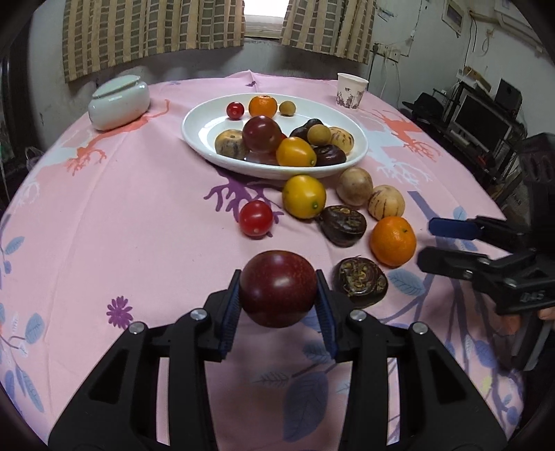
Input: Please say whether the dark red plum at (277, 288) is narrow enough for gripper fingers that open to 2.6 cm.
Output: No
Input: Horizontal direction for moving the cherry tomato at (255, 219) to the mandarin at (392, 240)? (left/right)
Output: right
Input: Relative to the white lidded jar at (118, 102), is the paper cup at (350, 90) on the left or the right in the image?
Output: right
